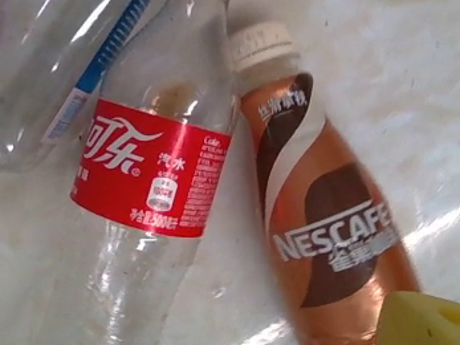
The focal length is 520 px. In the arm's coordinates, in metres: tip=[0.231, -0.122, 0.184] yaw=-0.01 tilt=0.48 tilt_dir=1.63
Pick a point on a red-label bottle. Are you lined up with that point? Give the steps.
Red-label bottle: pixel (146, 181)
Going straight down, the gripper lands at: (177, 217)
Gap right in the image ≈ -0.012 m
Gap up in the image ≈ 0.015 m
Image right, in the arm's axes = (cos(yaw), sin(yaw)) = (cos(-0.01), sin(-0.01)) = (1.000, -0.010)
Image up, in the arm's axes = (-sin(yaw), cos(yaw)) = (0.010, 1.000)
Move = gap right × image right + gap up × image up = -0.012 × (1.000, -0.010) + 0.015 × (0.010, 1.000) = (-0.012, 0.015) m
Goal = tip + move = (0.231, -0.122) + (-0.012, 0.015) = (0.219, -0.107) m
Length of the move = √((-0.012)² + 0.015²) = 0.019 m
Lined up (within 0.02 m)? 0.019 < 0.02, so yes
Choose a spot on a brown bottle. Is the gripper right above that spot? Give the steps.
Brown bottle: pixel (325, 247)
Going straight down, the gripper lands at: (177, 217)
Gap right in the image ≈ 0.059 m
Gap up in the image ≈ -0.011 m
Image right, in the arm's axes = (cos(yaw), sin(yaw)) = (cos(-0.01), sin(-0.01)) = (1.000, -0.010)
Image up, in the arm's axes = (-sin(yaw), cos(yaw)) = (0.010, 1.000)
Move = gap right × image right + gap up × image up = 0.059 × (1.000, -0.010) + (-0.011) × (0.010, 1.000) = (0.059, -0.012) m
Goal = tip + move = (0.231, -0.122) + (0.059, -0.012) = (0.290, -0.134) m
Length of the move = √(0.059² + (-0.012)²) = 0.060 m
Lined up (within 0.02 m)? 0.060 ≥ 0.02, so no
